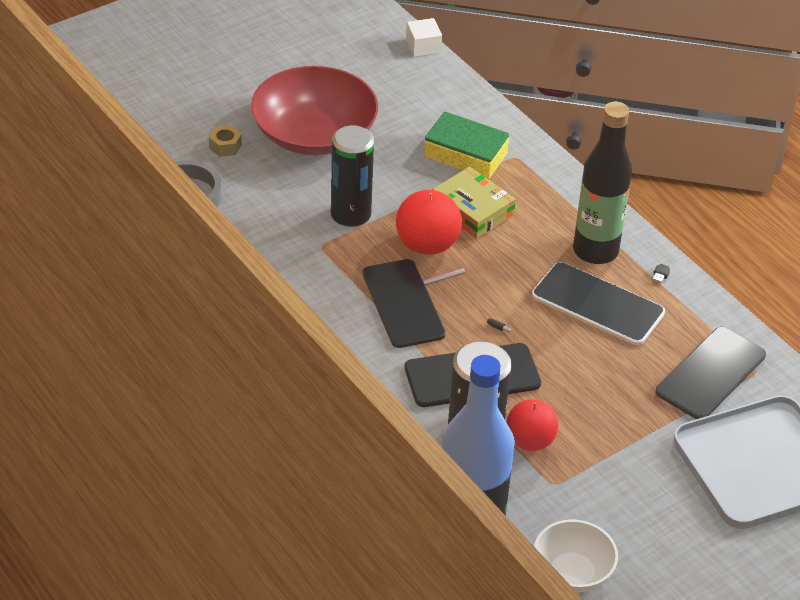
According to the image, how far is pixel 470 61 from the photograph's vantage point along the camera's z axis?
11.371ft

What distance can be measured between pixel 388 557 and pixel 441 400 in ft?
1.83

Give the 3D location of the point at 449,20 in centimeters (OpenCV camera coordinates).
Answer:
(8.6, -48.5, 341.2)

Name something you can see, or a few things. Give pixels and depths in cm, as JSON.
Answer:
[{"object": "phone", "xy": [710, 373], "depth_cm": 238.1}]

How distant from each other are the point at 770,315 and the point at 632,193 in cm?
36.7

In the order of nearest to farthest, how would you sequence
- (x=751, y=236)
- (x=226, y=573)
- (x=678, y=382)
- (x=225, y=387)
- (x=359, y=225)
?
(x=225, y=387) → (x=226, y=573) → (x=678, y=382) → (x=359, y=225) → (x=751, y=236)

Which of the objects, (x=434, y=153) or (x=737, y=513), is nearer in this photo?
(x=737, y=513)

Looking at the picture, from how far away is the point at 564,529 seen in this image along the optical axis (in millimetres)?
2181

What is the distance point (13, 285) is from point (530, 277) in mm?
650

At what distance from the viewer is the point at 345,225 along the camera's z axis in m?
2.55

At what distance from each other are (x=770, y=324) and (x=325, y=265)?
1096 millimetres

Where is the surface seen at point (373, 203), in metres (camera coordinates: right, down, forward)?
(-0.035, -0.127, 2.588)

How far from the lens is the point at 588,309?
2.45 meters

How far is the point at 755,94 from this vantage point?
3407 mm

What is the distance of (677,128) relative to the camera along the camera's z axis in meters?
3.48

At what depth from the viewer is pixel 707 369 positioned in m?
2.39

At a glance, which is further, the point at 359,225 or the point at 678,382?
the point at 359,225

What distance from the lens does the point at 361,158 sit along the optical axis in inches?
97.17
